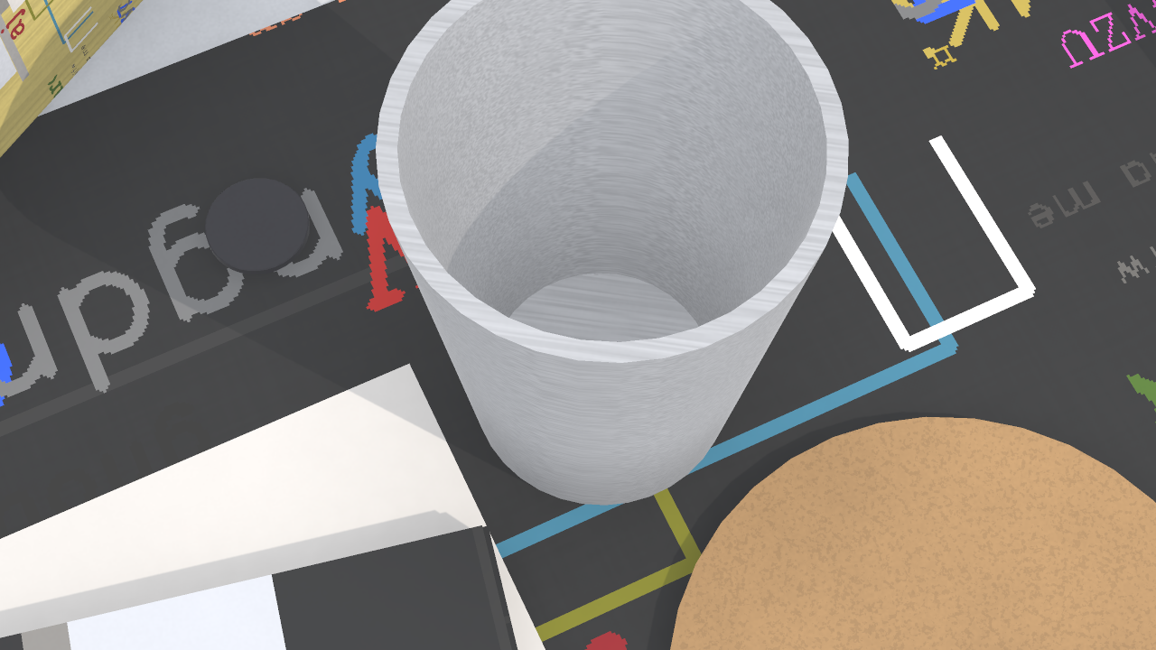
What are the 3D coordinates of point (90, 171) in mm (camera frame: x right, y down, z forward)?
(-92, -29, 379)

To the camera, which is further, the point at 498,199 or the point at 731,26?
the point at 498,199

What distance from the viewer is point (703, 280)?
351 millimetres

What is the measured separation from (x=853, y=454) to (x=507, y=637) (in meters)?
0.069

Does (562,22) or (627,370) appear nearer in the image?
(627,370)

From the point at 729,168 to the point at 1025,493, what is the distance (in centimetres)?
8.2

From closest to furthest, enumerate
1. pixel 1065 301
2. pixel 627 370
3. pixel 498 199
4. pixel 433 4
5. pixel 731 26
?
pixel 627 370, pixel 731 26, pixel 498 199, pixel 1065 301, pixel 433 4

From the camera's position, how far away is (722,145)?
31.8 centimetres

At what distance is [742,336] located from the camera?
27.3 cm

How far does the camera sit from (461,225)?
32.3 centimetres

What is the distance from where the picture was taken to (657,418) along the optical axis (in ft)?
0.981

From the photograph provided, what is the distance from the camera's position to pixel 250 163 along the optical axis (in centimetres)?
37.9

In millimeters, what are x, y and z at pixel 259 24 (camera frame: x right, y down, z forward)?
(-62, -59, 393)

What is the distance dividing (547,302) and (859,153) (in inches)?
2.66

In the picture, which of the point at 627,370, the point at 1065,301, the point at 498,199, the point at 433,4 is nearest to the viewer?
the point at 627,370

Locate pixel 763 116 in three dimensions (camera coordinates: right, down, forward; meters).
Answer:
(0.028, -0.031, 0.303)

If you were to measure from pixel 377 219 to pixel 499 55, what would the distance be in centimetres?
8.0

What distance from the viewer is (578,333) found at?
1.187 feet

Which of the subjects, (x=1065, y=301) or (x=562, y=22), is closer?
(x=562, y=22)

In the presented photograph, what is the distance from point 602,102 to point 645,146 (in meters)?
0.013

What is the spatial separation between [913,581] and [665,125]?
0.090 m

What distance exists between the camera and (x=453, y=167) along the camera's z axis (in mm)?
311

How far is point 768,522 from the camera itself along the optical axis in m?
0.348
